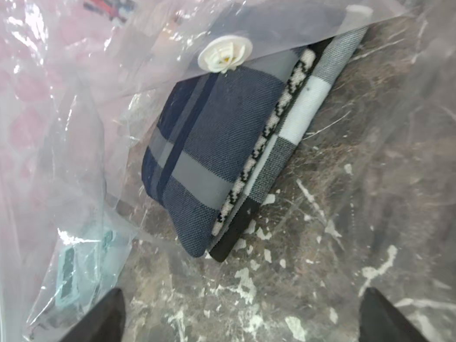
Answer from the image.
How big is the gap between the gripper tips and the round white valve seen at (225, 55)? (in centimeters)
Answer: Around 23.4 cm
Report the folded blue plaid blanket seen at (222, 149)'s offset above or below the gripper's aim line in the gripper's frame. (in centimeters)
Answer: 6.1 cm down
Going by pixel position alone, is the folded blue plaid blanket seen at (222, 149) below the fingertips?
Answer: No
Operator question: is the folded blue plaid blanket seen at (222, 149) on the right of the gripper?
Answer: No
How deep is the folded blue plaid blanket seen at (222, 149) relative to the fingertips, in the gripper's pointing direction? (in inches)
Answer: Around 8.4 in
